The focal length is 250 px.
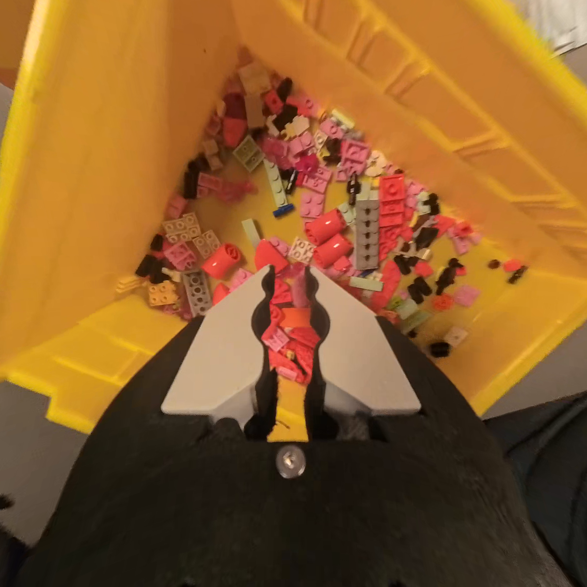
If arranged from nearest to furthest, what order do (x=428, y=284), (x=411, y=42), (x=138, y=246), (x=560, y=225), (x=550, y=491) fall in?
(x=411, y=42)
(x=560, y=225)
(x=138, y=246)
(x=428, y=284)
(x=550, y=491)

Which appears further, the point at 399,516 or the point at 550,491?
the point at 550,491

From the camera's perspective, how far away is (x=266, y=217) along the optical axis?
0.18 meters

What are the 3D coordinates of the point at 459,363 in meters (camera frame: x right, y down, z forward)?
(0.143, 0.061, 0.213)

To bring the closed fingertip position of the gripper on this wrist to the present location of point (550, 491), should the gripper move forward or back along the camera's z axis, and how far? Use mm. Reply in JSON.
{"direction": "forward", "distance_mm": 145}

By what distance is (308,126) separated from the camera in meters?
0.16

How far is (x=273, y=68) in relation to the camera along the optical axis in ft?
0.49

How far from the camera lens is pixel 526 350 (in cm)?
18.0

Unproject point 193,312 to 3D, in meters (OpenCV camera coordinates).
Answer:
(-0.079, 0.015, 0.196)

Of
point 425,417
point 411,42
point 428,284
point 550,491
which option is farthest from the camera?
point 550,491

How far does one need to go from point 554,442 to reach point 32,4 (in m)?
0.58

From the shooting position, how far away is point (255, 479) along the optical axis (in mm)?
47

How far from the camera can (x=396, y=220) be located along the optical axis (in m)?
0.18

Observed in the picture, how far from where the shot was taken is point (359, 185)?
170 millimetres

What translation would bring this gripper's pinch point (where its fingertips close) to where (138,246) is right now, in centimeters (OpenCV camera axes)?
(-10.4, -1.6, 1.2)

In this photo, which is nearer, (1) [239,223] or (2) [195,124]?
(2) [195,124]

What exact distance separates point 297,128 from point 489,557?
0.19 meters

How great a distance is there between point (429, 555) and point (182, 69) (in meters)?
0.18

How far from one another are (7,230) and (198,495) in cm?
10.7

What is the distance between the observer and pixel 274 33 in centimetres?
12.4

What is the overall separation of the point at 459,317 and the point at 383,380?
0.19m

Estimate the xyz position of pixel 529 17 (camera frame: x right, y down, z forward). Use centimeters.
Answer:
(14.4, -16.8, 15.0)

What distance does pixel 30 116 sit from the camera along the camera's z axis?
7.3cm

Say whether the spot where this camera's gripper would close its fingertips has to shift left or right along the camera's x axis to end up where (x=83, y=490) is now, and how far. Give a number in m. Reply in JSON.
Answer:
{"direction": "left", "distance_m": 0.042}

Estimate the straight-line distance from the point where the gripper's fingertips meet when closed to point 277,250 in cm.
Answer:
3.4

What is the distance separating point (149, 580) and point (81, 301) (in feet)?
0.49

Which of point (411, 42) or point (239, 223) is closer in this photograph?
point (411, 42)
